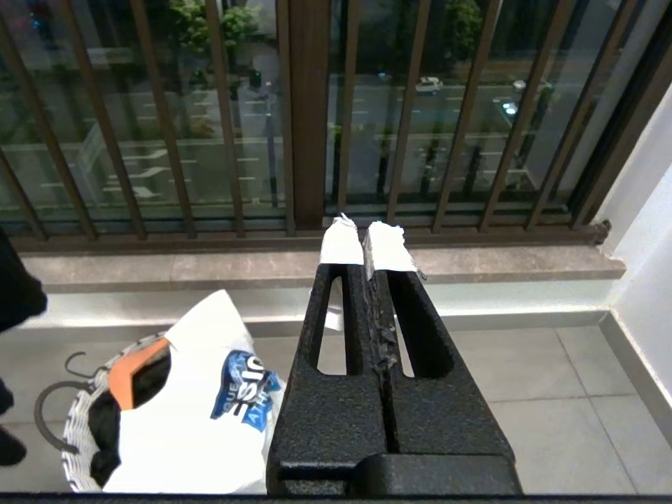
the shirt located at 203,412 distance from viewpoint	79.7 centimeters.
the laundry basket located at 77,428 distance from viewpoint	81.5 centimeters.
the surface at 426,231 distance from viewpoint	116.1 centimeters.
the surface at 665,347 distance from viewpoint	111.9 centimeters.
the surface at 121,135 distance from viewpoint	96.0 centimeters.
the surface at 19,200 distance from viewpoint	102.8 centimeters.
